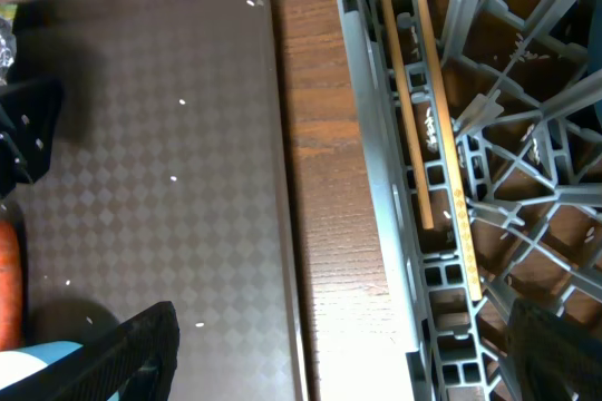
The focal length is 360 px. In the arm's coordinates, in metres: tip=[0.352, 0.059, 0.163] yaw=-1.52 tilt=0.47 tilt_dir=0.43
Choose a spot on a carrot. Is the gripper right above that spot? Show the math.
Carrot: pixel (6, 273)
Where the gripper would land: (387, 248)
Offset right in the image ≈ -0.322 m
Offset up in the image ≈ -0.029 m
Image right, in the arm's axes = (cos(yaw), sin(yaw)) = (cos(-1.52), sin(-1.52)) = (0.051, -0.999)
Image up, in the arm's axes = (-sin(yaw), cos(yaw)) = (0.999, 0.051)
Move = offset right × image right + offset up × image up = -0.322 × (0.051, -0.999) + (-0.029) × (0.999, 0.051) = (-0.045, 0.320) m
New position = tip + move = (0.352, 0.059) + (-0.045, 0.320) = (0.307, 0.379) m
Length of the move = √((-0.045)² + 0.320²) = 0.323 m
Lined up (within 0.02 m)? 0.323 ≥ 0.02, so no
